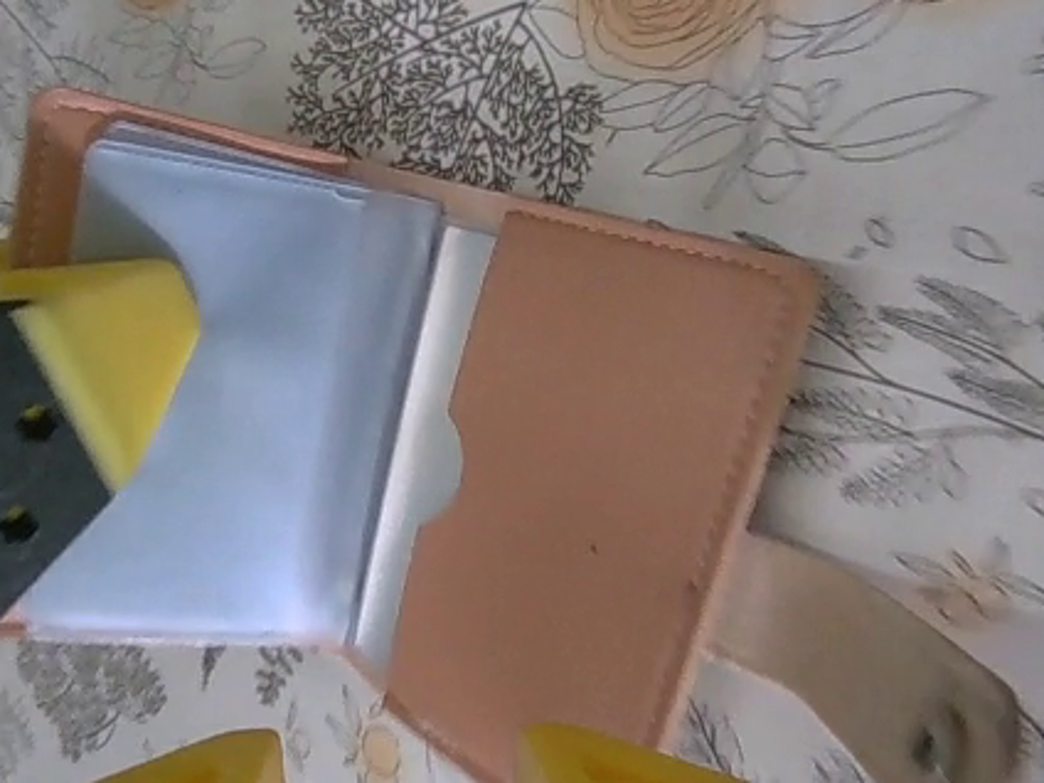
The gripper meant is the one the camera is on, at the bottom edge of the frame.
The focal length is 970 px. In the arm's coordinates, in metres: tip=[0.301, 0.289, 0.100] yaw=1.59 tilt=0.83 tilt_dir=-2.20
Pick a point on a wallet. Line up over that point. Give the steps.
Wallet: at (515, 397)
Spot straight below the gripper: (700, 646)
Error right in the image ≈ -0.032 m
Error up in the image ≈ 0.040 m
Image right, in the arm's axes = (cos(yaw), sin(yaw)) = (cos(1.59), sin(1.59)) = (-0.019, 1.000)
Image up, in the arm's axes = (-sin(yaw), cos(yaw)) = (-1.000, -0.019)
Move = error right × image right + error up × image up = -0.032 × (-0.019, 1.000) + 0.040 × (-1.000, -0.019) = (-0.039, -0.033) m
New position = tip + move = (0.301, 0.289) + (-0.039, -0.033) = (0.262, 0.256) m
Distance to move = √((-0.039)² + (-0.033)²) = 0.051 m
Lined up before the move (within 0.02 m)? 0.051 ≥ 0.02, so no
